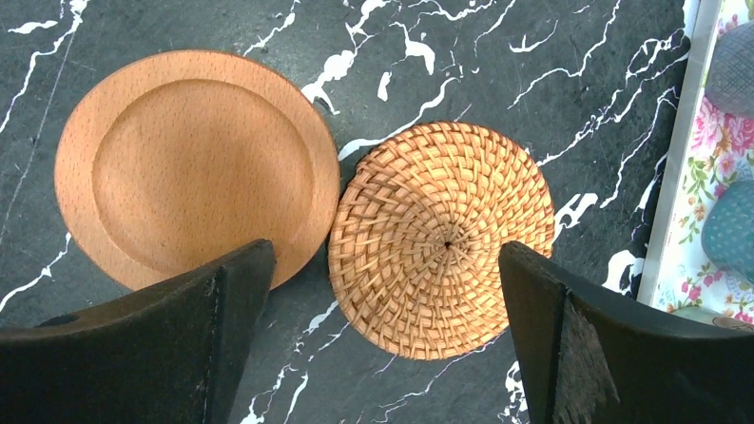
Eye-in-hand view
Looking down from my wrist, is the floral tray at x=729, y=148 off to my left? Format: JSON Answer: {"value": false}
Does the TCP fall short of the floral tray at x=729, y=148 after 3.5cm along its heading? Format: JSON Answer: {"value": true}
